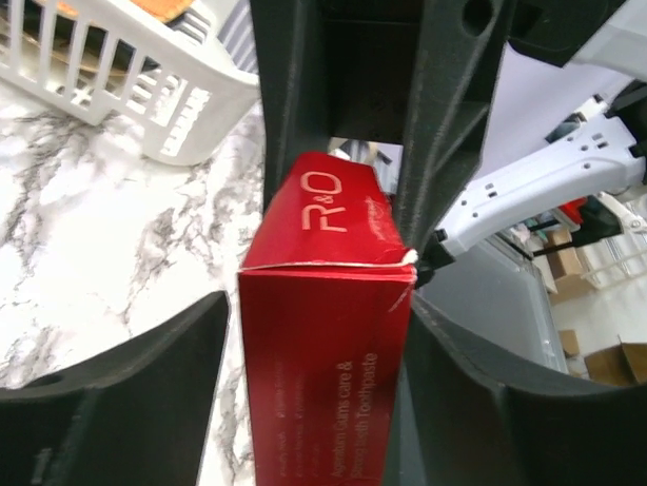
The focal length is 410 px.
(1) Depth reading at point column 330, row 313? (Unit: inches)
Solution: 4 inches
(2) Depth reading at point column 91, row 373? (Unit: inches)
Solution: 3 inches
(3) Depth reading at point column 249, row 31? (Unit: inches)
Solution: 22 inches
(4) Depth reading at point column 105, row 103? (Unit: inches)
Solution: 15 inches
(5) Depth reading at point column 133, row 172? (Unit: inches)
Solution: 17 inches
